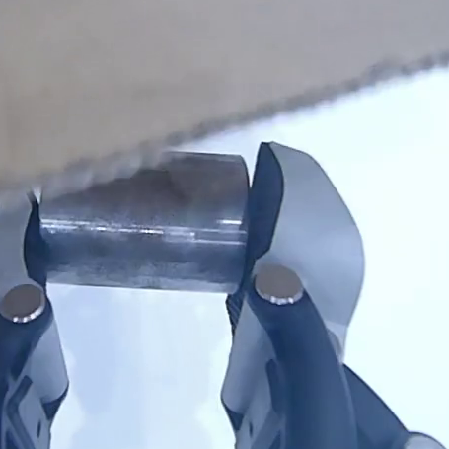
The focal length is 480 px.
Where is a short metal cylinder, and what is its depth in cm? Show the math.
Pixel: (166, 225)
Edges: (40, 215), (244, 224)
Span in pixels = √((244 − 40)² + (224 − 215)²) = 204 px
Actual span ≈ 4.7 cm
Distance = focal length × actual span ÷ span in pixels = 480 × 4.7 ÷ 204 = 11.1 cm
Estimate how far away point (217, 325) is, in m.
0.275
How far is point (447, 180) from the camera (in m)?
0.313
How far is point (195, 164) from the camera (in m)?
0.118
